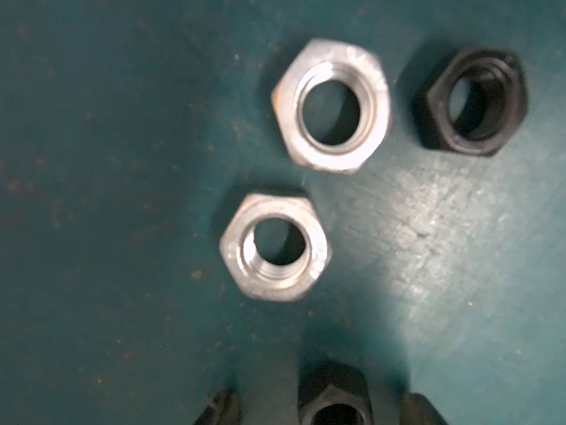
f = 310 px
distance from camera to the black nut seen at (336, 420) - 9.0 cm
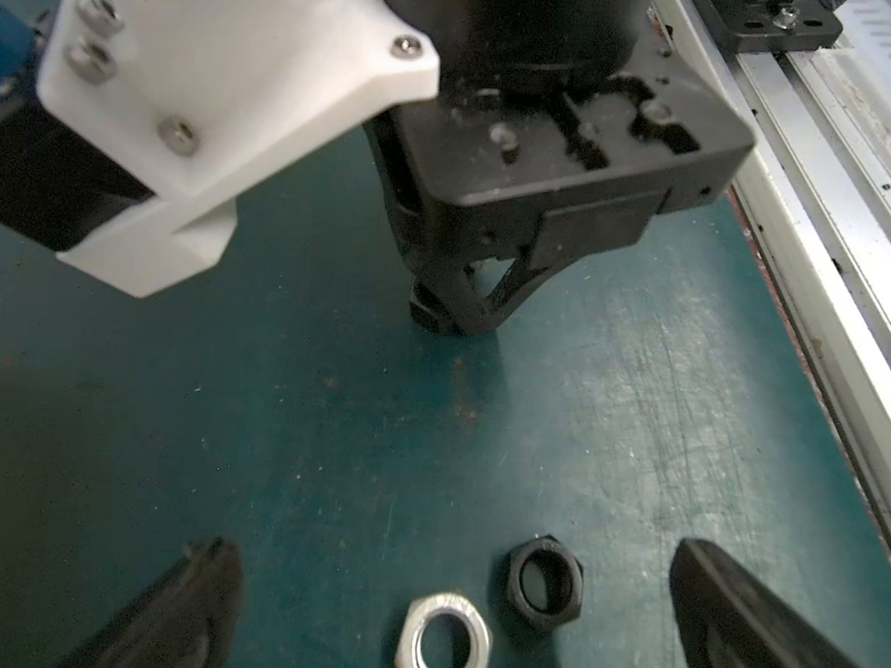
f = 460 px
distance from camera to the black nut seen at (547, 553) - 13.2 cm
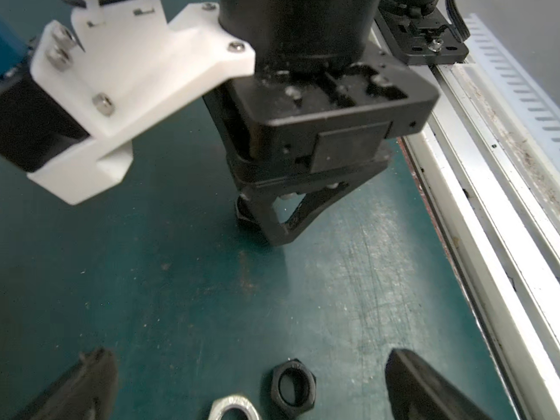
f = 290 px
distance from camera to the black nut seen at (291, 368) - 13.9 cm
